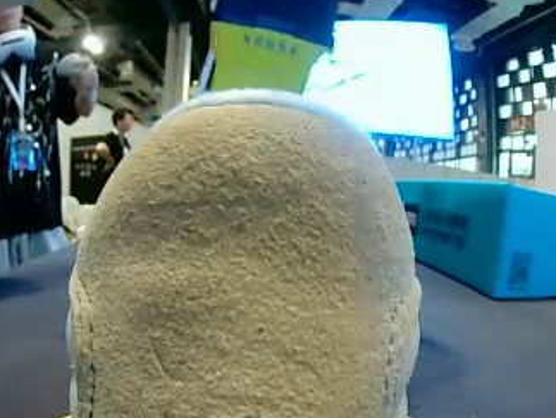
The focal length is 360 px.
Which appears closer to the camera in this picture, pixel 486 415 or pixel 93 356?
pixel 93 356

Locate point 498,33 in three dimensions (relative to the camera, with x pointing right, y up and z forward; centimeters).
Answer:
(369.4, 311.3, 475.5)

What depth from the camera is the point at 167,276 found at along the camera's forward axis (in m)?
0.06

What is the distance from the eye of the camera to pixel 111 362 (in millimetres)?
57

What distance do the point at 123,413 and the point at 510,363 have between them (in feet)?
0.90

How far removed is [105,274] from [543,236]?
496mm

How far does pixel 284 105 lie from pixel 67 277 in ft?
1.37

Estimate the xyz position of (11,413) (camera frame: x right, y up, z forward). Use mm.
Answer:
(-135, -98, 124)

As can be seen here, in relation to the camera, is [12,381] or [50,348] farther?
[50,348]

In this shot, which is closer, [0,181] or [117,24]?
[0,181]

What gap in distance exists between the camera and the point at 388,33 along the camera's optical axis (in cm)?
165.9

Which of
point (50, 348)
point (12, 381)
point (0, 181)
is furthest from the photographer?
point (0, 181)

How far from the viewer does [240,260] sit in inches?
2.53

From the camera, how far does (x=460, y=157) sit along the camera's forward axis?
5832mm

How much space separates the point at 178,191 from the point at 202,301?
0.02m

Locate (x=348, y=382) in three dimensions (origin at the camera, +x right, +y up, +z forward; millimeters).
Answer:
(14, -32, 61)

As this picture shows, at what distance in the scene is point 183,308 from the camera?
6.0cm

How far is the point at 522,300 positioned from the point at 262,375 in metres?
0.46

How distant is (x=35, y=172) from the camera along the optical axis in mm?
871

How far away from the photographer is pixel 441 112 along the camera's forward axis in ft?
5.18

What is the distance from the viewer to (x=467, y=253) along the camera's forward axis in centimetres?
45.0

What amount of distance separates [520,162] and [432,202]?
20.135 ft

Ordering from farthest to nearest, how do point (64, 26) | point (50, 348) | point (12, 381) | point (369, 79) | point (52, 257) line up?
1. point (64, 26)
2. point (369, 79)
3. point (52, 257)
4. point (50, 348)
5. point (12, 381)
